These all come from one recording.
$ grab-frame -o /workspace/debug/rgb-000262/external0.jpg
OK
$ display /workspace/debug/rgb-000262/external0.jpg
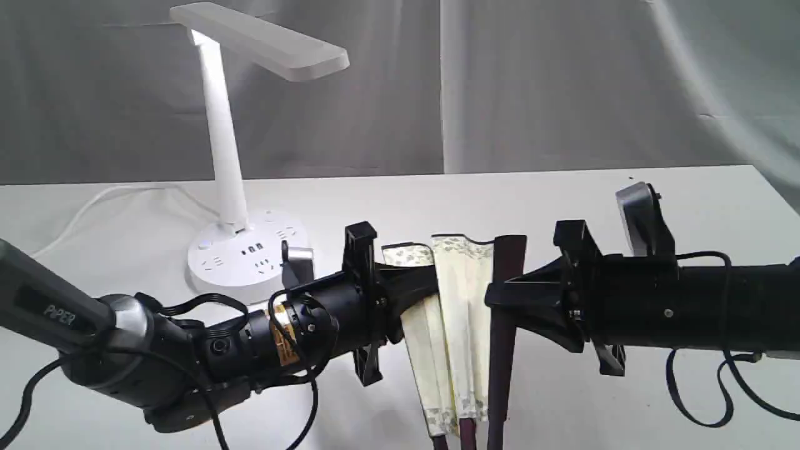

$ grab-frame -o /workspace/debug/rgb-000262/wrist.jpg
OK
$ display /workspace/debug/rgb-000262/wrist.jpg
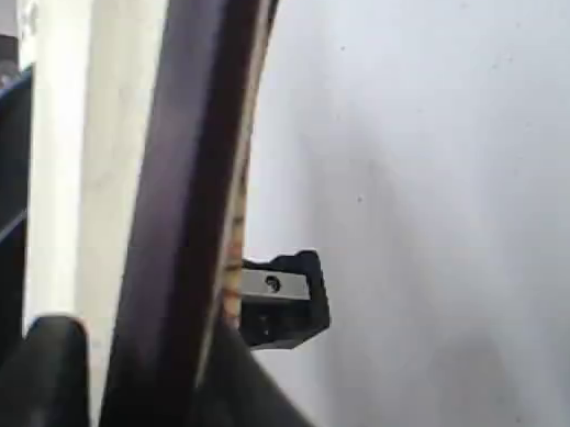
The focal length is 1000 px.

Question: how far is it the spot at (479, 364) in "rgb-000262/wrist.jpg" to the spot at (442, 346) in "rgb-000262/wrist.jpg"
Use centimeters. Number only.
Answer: 1.3

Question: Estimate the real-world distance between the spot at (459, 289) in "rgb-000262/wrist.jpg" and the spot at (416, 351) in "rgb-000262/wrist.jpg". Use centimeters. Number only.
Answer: 2.5

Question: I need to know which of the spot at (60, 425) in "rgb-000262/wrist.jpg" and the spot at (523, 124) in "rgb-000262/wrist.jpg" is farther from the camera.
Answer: spot at (523, 124) in "rgb-000262/wrist.jpg"

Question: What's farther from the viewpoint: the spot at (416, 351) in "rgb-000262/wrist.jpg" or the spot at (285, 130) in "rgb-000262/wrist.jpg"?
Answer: spot at (285, 130) in "rgb-000262/wrist.jpg"

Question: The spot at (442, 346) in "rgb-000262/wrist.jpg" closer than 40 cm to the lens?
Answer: yes

